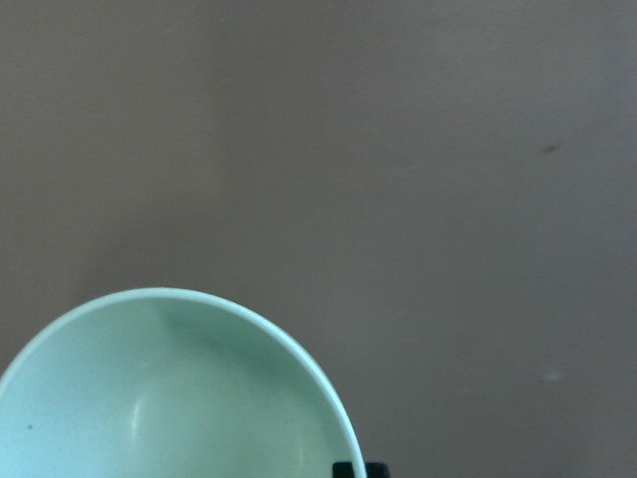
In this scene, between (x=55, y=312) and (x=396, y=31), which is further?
(x=55, y=312)

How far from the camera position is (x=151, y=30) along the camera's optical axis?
22.2cm

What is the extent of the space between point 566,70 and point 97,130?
0.702 feet

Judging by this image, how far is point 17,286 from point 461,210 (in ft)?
0.718

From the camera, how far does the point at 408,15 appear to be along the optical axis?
19.9cm

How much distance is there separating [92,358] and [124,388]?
1.7 centimetres

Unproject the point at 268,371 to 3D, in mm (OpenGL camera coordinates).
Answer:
(-20, -53, -182)

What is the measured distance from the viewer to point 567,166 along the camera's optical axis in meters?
0.184

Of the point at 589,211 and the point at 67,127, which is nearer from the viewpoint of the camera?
the point at 589,211

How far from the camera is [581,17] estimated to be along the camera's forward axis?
7.29 inches

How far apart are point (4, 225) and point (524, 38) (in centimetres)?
26.1

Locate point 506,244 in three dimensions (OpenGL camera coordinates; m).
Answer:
(0.076, -0.003, -0.188)

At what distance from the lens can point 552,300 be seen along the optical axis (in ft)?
0.602

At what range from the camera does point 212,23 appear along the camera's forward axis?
21.7 cm

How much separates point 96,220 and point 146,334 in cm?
8.6

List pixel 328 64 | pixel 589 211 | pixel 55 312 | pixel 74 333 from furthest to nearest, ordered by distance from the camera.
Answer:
1. pixel 55 312
2. pixel 328 64
3. pixel 589 211
4. pixel 74 333

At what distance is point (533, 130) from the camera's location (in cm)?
18.7

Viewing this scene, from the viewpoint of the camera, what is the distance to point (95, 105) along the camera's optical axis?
22.7 cm

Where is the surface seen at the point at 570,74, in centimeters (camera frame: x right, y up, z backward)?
(10.1, 6.6, -18.5)

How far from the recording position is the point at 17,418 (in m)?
0.155

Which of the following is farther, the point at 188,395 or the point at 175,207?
the point at 175,207

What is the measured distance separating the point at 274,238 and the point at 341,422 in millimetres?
83

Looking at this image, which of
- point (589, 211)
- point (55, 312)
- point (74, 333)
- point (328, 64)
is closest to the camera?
point (74, 333)
